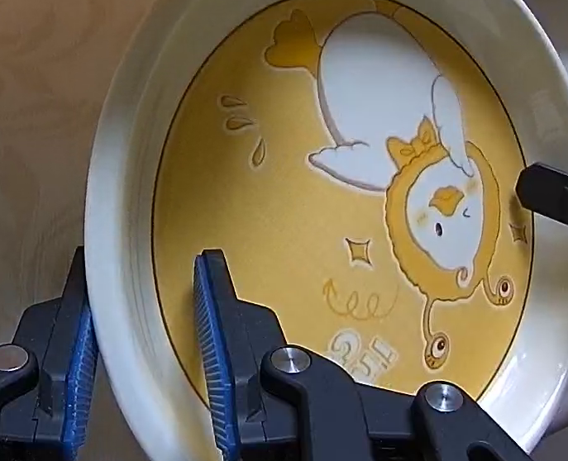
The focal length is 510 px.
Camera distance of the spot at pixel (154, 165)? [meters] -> 0.126 meters or so.
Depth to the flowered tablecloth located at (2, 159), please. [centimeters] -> I'd estimate 11.5 centimeters.
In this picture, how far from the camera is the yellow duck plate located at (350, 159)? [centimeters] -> Close to 16.0 centimeters.
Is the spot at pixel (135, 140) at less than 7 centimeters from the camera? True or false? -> false
